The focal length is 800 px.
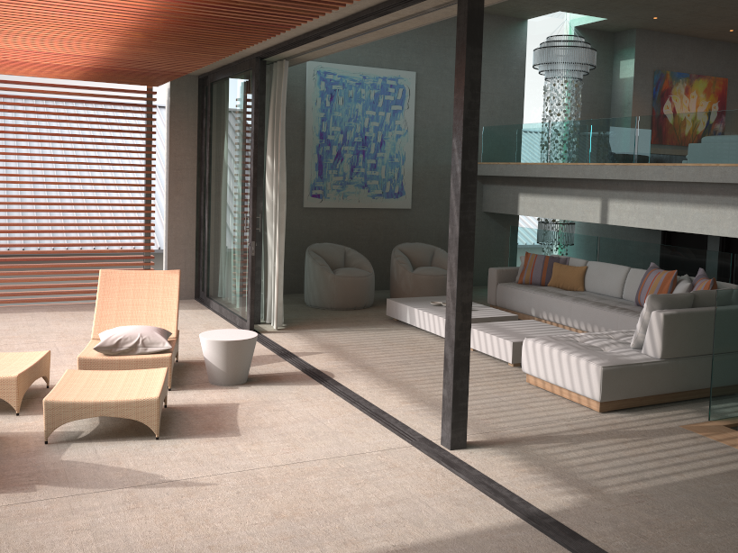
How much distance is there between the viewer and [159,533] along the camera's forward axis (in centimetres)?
397

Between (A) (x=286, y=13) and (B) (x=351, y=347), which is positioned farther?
(B) (x=351, y=347)

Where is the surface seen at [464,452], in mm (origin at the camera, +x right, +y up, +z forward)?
(608, -1114, 5103)

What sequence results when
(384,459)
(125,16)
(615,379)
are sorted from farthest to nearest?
(615,379) > (125,16) > (384,459)

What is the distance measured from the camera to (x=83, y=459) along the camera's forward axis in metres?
4.91

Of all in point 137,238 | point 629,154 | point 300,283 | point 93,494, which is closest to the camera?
point 93,494

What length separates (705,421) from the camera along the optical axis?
587 centimetres

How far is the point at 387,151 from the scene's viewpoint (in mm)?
11704

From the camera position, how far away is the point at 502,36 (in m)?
12.3

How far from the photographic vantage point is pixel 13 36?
258 inches

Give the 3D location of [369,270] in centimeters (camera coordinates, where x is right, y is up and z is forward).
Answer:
(0, 8, 1054)

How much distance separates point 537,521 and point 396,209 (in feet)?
26.7

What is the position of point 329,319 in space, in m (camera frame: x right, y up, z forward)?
(-0.47, -0.50, 9.53)

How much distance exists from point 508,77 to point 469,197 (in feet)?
26.7

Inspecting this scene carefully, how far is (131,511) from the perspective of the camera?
13.8 feet

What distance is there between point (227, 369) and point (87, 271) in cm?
449

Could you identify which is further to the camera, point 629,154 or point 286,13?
point 629,154

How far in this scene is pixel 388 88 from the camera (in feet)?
38.0

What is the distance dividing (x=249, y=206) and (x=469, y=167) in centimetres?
410

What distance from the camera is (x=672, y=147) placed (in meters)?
8.83

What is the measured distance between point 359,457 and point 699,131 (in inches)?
225

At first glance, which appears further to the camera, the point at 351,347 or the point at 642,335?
the point at 351,347

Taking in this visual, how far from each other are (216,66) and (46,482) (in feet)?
19.8
